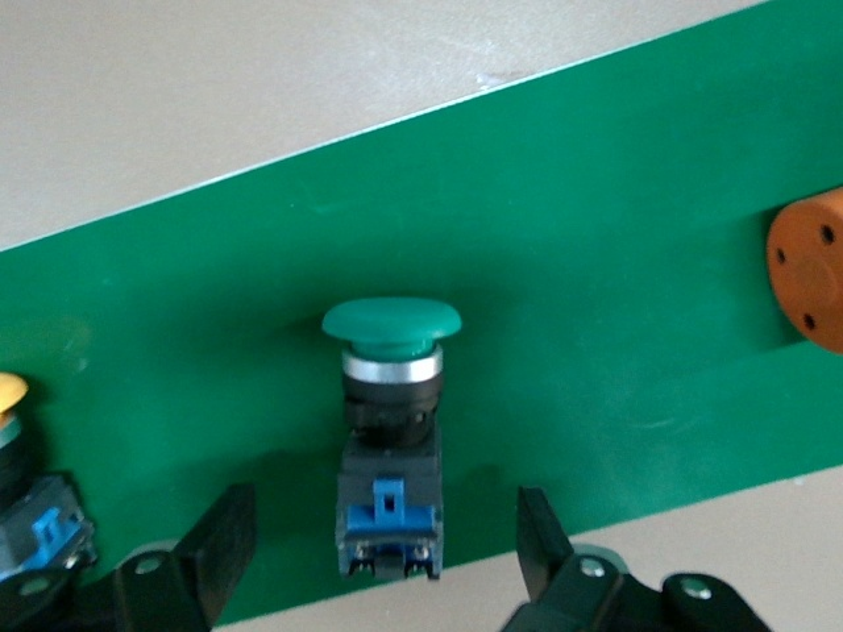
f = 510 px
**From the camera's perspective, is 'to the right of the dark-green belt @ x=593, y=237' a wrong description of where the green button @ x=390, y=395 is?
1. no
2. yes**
2

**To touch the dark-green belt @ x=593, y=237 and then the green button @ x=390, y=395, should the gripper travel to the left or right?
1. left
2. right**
1

